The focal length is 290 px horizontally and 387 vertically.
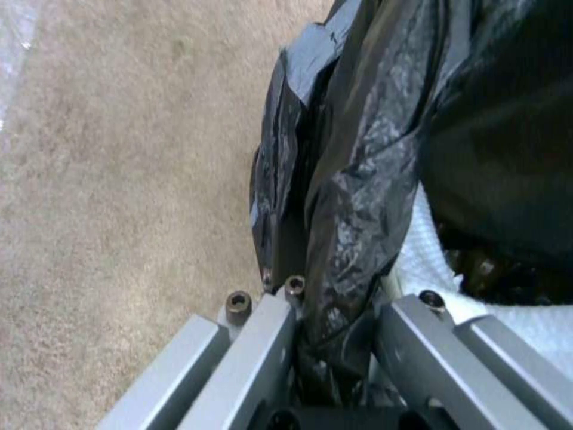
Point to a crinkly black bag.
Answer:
(358, 197)

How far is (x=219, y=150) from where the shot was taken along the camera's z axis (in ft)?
1.09

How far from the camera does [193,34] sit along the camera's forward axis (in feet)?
1.04

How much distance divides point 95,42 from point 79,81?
0.03 m

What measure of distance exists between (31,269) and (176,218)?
14.4cm

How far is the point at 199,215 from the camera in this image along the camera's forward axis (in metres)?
0.33

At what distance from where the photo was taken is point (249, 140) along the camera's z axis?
343 millimetres

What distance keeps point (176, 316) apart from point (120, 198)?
115 millimetres

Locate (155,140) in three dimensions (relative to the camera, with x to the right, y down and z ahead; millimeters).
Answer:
(-141, -61, 313)

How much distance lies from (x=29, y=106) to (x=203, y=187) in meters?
0.17

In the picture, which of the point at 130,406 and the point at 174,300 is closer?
the point at 130,406

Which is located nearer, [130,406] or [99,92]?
[130,406]

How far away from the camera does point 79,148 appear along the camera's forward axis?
0.29 m

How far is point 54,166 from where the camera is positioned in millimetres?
287

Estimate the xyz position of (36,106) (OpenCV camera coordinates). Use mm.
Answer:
(-242, -79, 280)

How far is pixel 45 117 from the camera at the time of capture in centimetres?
28.2

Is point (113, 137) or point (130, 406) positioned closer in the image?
point (130, 406)

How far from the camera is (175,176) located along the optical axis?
32.2 centimetres
